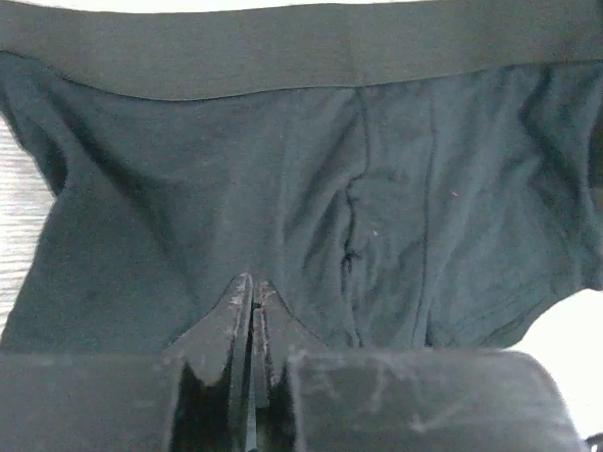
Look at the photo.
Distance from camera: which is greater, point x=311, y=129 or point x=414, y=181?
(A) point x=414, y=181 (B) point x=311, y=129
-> (A)
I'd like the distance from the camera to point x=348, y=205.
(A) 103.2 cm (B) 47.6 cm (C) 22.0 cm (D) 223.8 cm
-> (C)
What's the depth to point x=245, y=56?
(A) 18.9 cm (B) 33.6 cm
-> (A)
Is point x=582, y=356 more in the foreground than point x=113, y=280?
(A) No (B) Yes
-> (A)
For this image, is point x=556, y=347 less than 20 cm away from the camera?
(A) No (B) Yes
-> (A)
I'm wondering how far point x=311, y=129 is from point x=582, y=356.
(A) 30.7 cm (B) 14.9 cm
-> (A)
